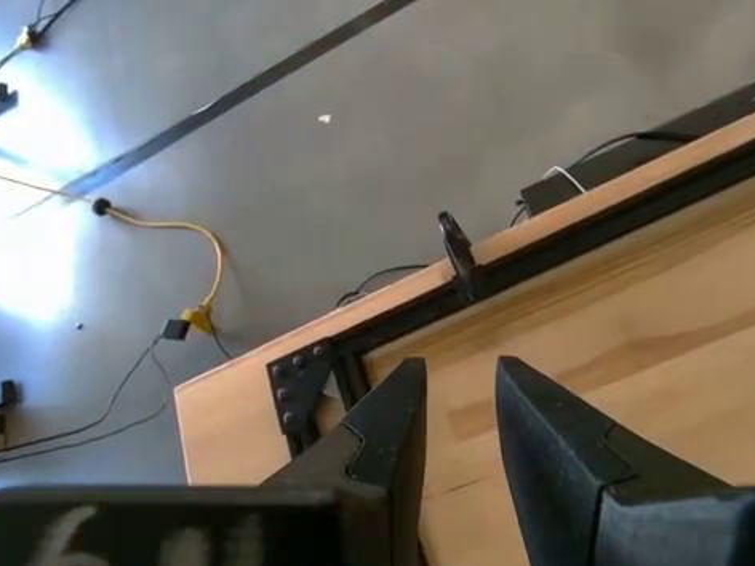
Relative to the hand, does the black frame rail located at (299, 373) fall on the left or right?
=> left
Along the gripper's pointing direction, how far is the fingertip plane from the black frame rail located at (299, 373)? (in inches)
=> 10.9
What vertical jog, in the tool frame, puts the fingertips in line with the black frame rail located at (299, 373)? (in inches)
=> down 5.9
